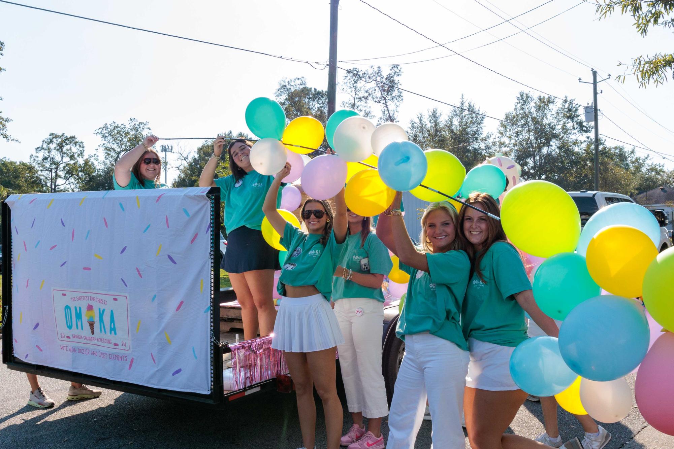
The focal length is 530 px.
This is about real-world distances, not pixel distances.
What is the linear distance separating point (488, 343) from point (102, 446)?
2.83 meters

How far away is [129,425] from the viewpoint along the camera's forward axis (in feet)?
13.7

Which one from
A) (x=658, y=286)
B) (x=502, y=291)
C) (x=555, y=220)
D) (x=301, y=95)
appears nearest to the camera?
(x=658, y=286)

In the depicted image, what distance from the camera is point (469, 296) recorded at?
9.02 feet

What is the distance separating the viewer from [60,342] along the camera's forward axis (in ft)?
12.9

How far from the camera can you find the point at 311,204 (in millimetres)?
3459

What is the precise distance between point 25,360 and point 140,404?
1.02 meters

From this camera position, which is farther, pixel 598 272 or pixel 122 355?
pixel 122 355

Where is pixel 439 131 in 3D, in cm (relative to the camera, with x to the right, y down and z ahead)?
(767, -702, 3962)

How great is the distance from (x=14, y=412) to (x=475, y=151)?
3874cm

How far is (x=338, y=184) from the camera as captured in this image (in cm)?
305

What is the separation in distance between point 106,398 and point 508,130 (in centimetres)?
4047

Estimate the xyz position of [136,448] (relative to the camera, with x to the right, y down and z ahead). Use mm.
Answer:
(-1405, 1577, 3703)

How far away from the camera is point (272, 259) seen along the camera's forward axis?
416 centimetres

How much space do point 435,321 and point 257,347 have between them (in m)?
1.43

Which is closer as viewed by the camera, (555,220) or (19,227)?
(555,220)

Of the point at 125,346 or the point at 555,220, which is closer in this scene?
the point at 555,220

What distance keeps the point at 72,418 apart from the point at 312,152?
2929mm

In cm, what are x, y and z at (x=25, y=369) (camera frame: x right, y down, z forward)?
(-250, 116, 423)

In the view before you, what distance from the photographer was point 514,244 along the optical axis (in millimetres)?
2465

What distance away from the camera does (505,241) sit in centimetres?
277

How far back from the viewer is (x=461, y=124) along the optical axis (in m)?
39.6

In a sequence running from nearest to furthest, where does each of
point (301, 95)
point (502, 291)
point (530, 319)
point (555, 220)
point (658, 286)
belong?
point (658, 286) → point (555, 220) → point (502, 291) → point (530, 319) → point (301, 95)
